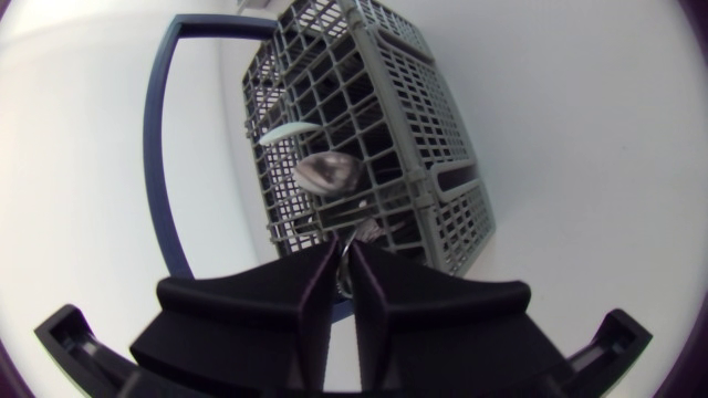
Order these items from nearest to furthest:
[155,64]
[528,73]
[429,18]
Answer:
[155,64] < [528,73] < [429,18]

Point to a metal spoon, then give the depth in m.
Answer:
(329, 170), 0.123 m

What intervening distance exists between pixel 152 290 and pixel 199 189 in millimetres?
261

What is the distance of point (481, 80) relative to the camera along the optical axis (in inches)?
6.98

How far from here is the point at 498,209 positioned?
0.181 m

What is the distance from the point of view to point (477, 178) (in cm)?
18.4

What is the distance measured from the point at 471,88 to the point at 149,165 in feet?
0.770

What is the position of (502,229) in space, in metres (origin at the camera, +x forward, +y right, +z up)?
(0.179, 0.135, -0.042)

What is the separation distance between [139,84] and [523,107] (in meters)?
0.774

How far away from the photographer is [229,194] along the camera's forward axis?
0.566 m

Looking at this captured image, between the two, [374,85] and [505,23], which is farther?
[505,23]

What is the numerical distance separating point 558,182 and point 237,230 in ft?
1.948

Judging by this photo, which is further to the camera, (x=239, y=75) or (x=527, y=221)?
(x=239, y=75)

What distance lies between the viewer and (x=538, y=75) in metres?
0.141

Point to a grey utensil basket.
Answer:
[443, 133]

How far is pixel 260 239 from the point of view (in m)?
0.515

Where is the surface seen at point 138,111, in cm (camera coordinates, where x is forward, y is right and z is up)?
(45.3, -50.9, 17.3)

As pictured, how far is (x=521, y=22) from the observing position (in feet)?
0.453

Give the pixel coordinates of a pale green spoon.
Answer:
[285,133]

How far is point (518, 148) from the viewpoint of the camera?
0.164 meters

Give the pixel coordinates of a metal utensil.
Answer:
(354, 234)
